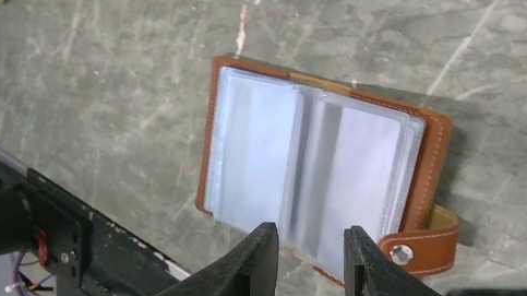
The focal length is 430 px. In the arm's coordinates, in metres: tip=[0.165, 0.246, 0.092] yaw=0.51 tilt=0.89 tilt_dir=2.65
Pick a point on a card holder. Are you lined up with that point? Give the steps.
Card holder: pixel (316, 156)
Where the gripper would land if lowered vertically: (394, 198)
Offset right in the picture: about -0.049 m
Offset up in the picture: about 0.015 m
Picture right, in the arm's axes = (cos(yaw), sin(yaw)) = (cos(0.51), sin(0.51)) = (0.873, 0.488)
Picture up, in the arm's axes = (-sin(yaw), cos(yaw)) = (-0.488, 0.873)
Move = offset right * picture right + offset up * picture up = -0.049 * (0.873, 0.488) + 0.015 * (-0.488, 0.873) = (-0.050, -0.011) m
New position = tip + move = (0.165, 0.246) + (-0.050, -0.011) = (0.115, 0.235) m
Length of the move = sqrt((-0.050)^2 + (-0.011)^2) = 0.051 m
Lined up (within 0.02 m)? 0.051 >= 0.02, so no
